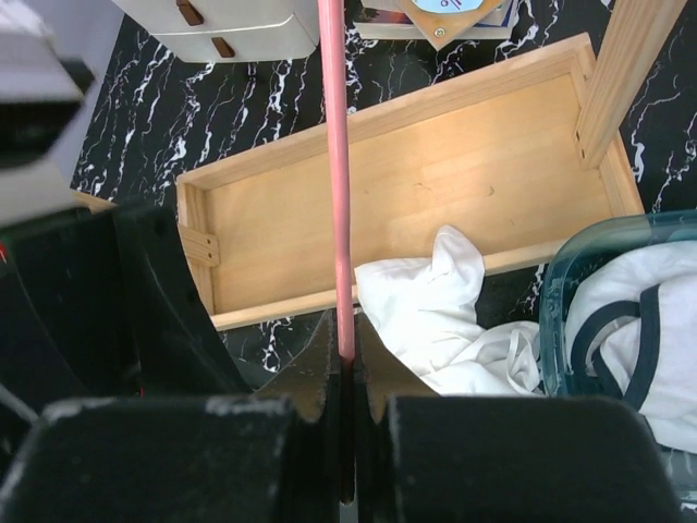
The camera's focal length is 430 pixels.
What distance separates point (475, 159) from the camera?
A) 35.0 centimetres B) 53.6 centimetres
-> B
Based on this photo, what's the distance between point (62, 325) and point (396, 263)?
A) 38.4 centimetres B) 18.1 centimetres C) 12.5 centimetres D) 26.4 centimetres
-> A
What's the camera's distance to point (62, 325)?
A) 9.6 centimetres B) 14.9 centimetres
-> B
